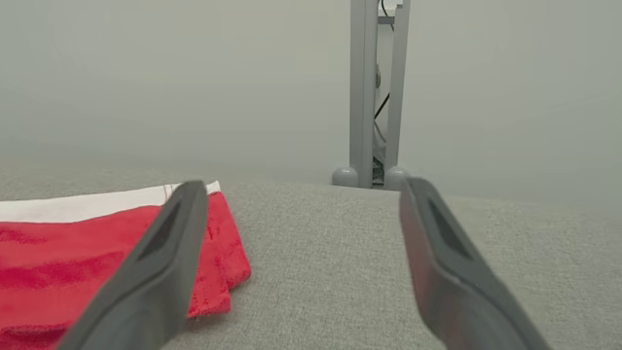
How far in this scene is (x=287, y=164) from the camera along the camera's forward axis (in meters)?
0.740

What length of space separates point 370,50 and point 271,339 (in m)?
0.473

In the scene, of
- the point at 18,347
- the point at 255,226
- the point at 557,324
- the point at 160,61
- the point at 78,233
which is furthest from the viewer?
the point at 160,61

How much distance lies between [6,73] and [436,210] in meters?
0.841

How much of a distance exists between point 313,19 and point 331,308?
453mm

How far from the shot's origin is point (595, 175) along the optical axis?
2.191 ft

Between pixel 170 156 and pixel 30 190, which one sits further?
pixel 170 156

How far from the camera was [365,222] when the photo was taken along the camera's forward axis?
36.7cm

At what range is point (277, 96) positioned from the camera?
68.8 cm

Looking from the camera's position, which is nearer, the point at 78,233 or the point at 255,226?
the point at 78,233

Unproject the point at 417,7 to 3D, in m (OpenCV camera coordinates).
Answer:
(0.133, -0.215, 0.606)

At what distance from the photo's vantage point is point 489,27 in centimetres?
60.2

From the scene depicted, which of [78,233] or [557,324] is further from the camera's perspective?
[78,233]

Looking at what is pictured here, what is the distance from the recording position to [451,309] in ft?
0.269

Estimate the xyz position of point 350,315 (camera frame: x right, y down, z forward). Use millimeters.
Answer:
(21, 77, 270)

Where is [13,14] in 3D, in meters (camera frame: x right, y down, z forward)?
(-0.449, -0.242, 0.690)

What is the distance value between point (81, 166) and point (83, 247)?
199mm

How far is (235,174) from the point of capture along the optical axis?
0.755 m

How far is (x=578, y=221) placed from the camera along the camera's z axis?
0.373m

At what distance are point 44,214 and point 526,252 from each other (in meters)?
0.342

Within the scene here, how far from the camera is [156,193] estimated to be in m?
0.390

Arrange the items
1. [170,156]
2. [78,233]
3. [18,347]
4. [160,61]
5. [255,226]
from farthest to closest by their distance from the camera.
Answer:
[170,156] → [160,61] → [255,226] → [78,233] → [18,347]

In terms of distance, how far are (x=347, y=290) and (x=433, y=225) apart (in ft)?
0.675
